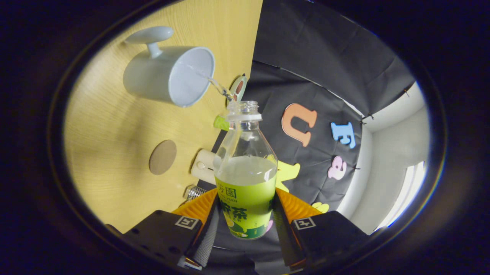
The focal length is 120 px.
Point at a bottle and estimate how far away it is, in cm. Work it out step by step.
Location: (245, 159)
Edge pixels: (214, 168), (276, 171)
Size in pixels = sqrt((276 - 214)^2 + (171 - 168)^2) = 62 px
Physical size ≈ 5.7 cm
Distance = focal length * physical size / size in pixels = 120 * 5.7 / 62 = 11.0 cm
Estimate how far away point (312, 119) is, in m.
0.876
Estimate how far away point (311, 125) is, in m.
0.873
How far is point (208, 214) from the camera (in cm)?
8.5
